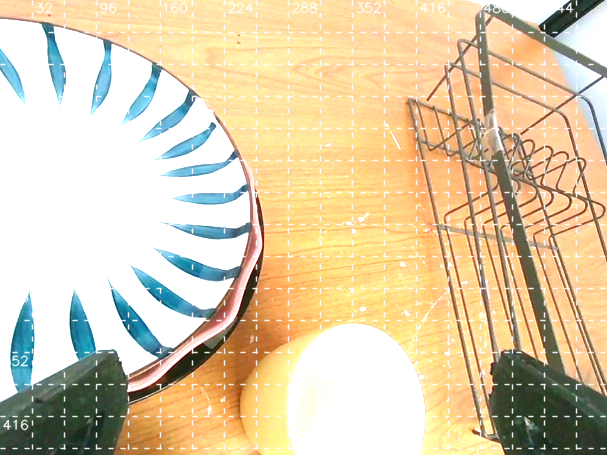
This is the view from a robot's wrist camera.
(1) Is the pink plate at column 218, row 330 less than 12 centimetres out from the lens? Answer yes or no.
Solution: no
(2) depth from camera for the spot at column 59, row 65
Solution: 22.2 centimetres
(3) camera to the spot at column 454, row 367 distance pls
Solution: 35.8 centimetres
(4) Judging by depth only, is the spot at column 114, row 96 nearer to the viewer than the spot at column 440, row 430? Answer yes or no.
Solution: yes
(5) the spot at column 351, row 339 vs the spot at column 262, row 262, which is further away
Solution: the spot at column 262, row 262
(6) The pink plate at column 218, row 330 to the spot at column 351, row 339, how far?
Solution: 7.4 centimetres
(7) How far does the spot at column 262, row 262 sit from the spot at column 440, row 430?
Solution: 20.9 centimetres
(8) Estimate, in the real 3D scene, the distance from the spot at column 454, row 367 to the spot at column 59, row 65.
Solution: 38.3 centimetres
